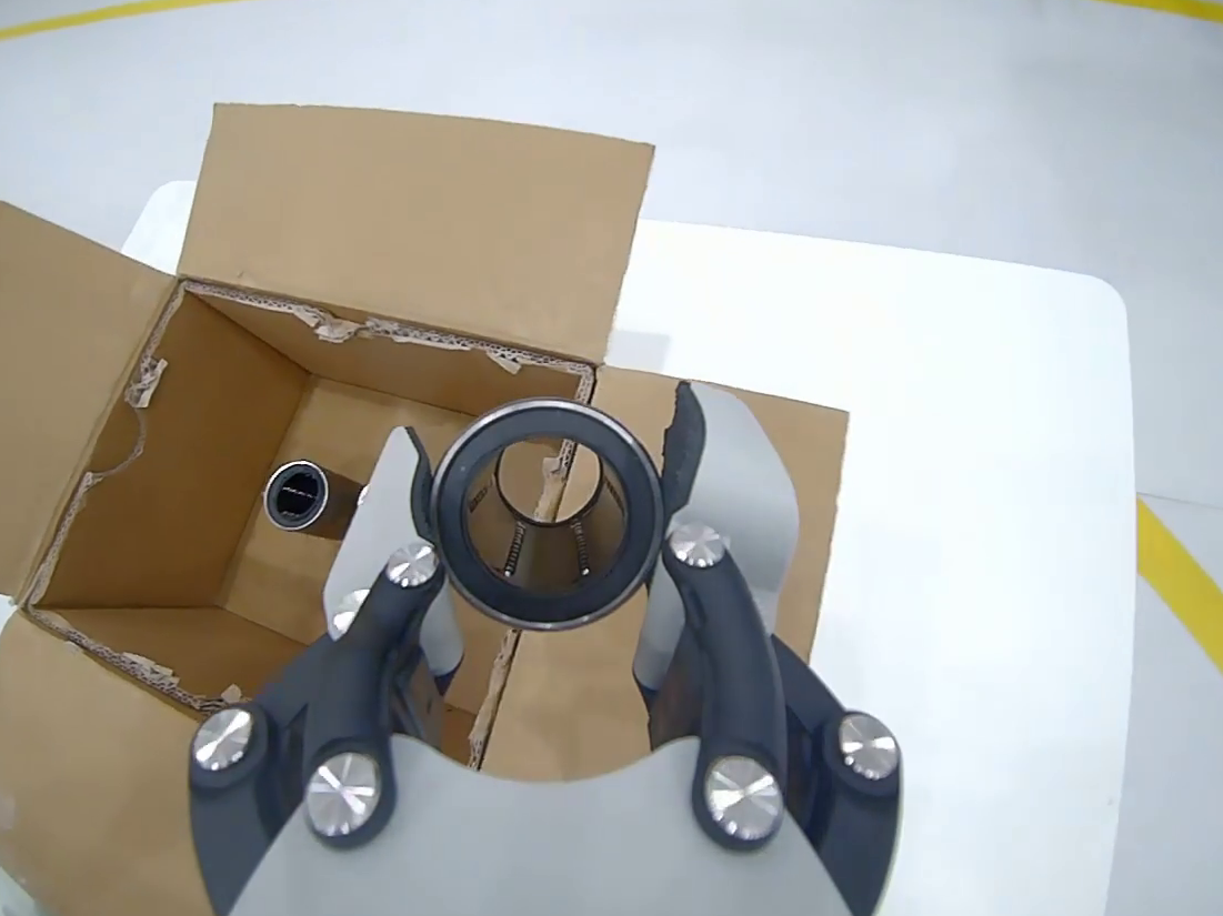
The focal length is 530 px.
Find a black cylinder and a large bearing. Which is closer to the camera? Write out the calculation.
Black cylinder: pixel (306, 499), depth ~ 40.0 cm
Large bearing: pixel (538, 575), depth ~ 10.9 cm
Compare the depths: 10.9 < 40.0
Answer: large bearing
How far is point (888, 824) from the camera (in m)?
0.06
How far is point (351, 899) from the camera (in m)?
0.05
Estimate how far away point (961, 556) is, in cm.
36.1
